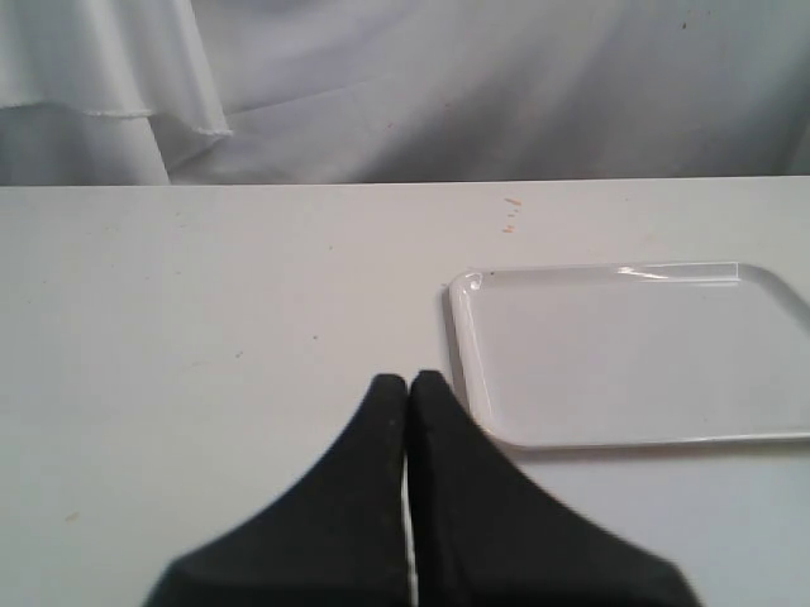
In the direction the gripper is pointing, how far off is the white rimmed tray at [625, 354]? 285 mm
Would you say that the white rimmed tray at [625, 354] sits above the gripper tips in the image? yes
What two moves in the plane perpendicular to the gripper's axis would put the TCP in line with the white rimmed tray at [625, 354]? right by 153 mm, down by 131 mm
